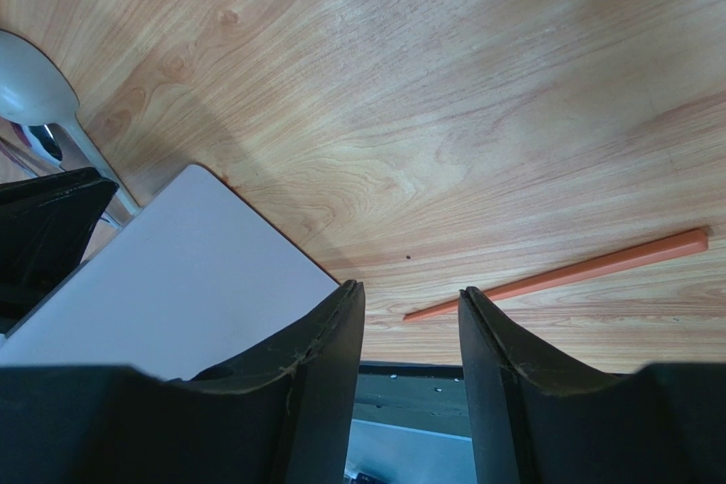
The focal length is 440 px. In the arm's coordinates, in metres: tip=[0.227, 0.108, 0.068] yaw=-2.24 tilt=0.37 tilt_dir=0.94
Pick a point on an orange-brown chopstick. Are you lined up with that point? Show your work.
Orange-brown chopstick: at (684, 244)
Where the gripper would land: (460, 178)
Error right in the picture: about 0.088 m
Error up in the picture: about 0.000 m
Picture right, in the arm's axes = (cos(yaw), sin(yaw)) = (cos(-2.24), sin(-2.24)) = (-0.620, -0.784)
Picture up, in the arm's axes = (-sin(yaw), cos(yaw)) = (0.784, -0.620)
Move = error right * picture right + error up * picture up = 0.088 * (-0.620, -0.784) + 0.000 * (0.784, -0.620) = (-0.055, -0.069) m
Target = tip + move = (0.227, 0.108) + (-0.055, -0.069) = (0.172, 0.039) m
Length of the move = sqrt((-0.055)^2 + (-0.069)^2) = 0.088 m
Lined up (within 0.02 m)? 0.088 >= 0.02, so no
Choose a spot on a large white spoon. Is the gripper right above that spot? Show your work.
Large white spoon: at (29, 96)
Where the gripper would land: (460, 178)
Error right in the picture: about -0.218 m
Error up in the picture: about 0.005 m
Picture right, in the arm's axes = (cos(yaw), sin(yaw)) = (cos(-2.24), sin(-2.24)) = (-0.620, -0.784)
Picture up, in the arm's axes = (-sin(yaw), cos(yaw)) = (0.784, -0.620)
Move = error right * picture right + error up * picture up = -0.218 * (-0.620, -0.784) + 0.005 * (0.784, -0.620) = (0.139, 0.168) m
Target = tip + move = (0.227, 0.108) + (0.139, 0.168) = (0.366, 0.276) m
Length of the move = sqrt(0.139^2 + 0.168^2) = 0.218 m
Lined up (within 0.02 m)? 0.218 >= 0.02, so no
